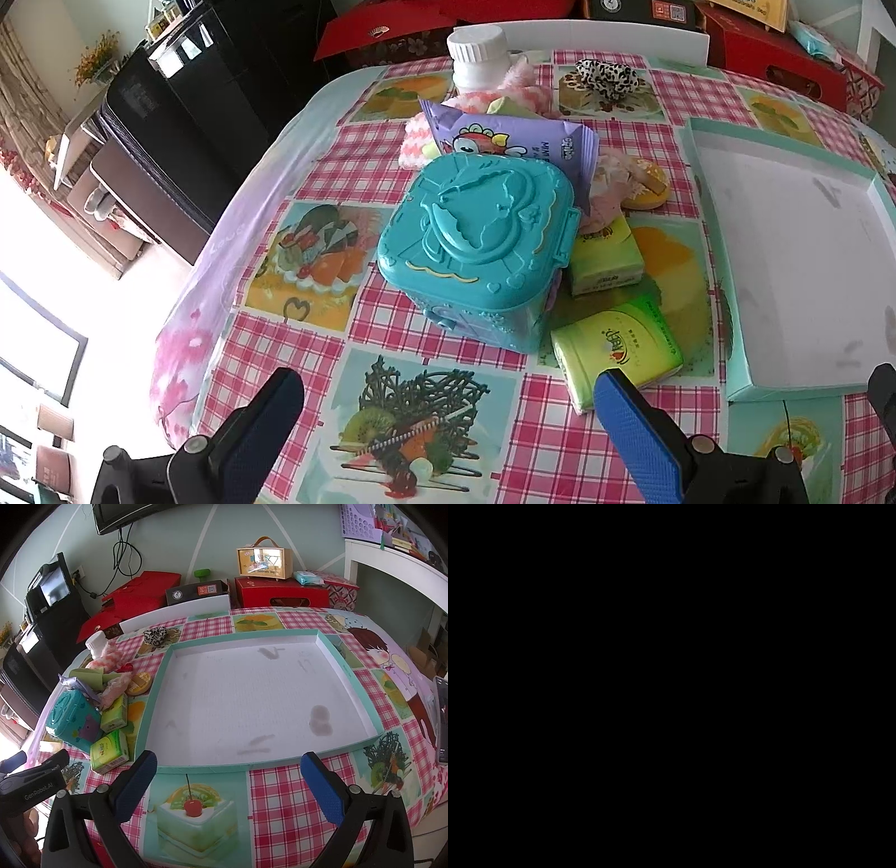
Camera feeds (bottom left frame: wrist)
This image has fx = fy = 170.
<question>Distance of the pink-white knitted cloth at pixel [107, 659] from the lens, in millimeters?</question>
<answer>Roughly 287 mm.</answer>
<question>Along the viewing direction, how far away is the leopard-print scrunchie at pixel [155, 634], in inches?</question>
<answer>Estimated at 13.6 in.</answer>
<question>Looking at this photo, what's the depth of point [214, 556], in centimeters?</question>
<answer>Its depth is about 56.0 cm.</answer>
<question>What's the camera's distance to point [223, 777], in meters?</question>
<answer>That's 0.170 m.</answer>
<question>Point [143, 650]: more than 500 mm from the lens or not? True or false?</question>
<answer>False.</answer>
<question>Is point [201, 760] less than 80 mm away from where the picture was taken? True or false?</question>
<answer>False.</answer>
